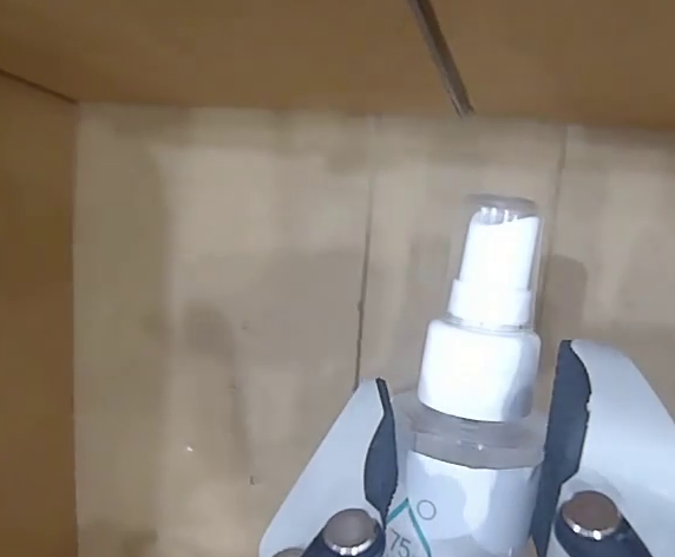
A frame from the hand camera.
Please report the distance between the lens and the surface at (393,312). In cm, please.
19.9
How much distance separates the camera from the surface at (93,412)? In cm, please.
24.4
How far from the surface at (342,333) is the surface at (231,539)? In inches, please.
3.7
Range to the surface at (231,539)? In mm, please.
220
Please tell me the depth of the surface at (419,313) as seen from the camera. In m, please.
0.196
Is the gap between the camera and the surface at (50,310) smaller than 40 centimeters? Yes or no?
Yes.
